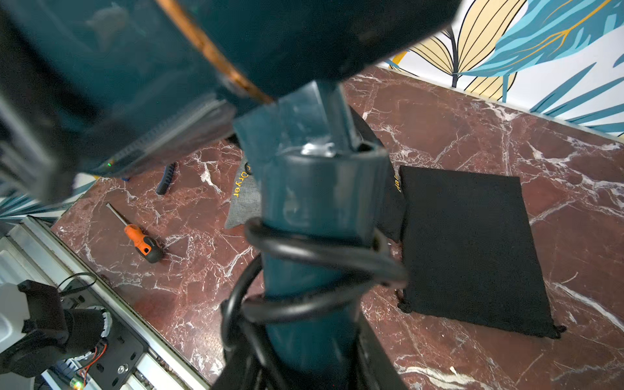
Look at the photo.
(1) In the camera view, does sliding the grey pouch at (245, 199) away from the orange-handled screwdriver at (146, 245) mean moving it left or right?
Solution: Right.
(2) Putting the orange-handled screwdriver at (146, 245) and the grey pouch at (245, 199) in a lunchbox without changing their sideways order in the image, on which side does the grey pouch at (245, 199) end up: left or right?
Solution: Right.
